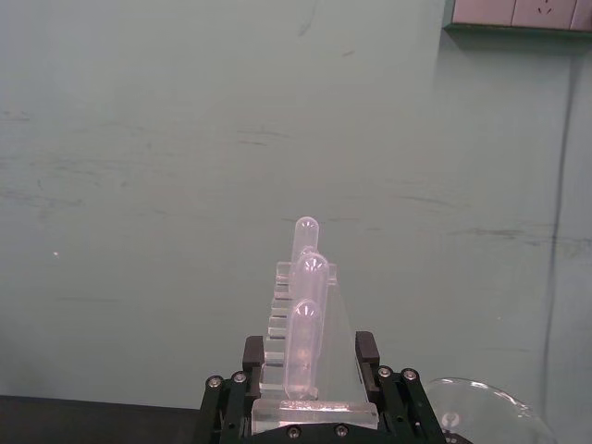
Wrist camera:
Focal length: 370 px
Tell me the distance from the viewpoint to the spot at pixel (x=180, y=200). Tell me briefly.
About 62.2 centimeters from the camera.
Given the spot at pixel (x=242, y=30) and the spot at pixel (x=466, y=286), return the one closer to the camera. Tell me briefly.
The spot at pixel (x=242, y=30) is the nearer one.
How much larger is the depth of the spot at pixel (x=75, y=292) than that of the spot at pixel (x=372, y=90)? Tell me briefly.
Around 9.7 centimeters deeper.
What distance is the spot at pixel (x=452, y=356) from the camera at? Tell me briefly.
The depth is 70.5 centimeters.
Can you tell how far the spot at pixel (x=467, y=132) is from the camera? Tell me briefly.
About 59.3 centimeters.
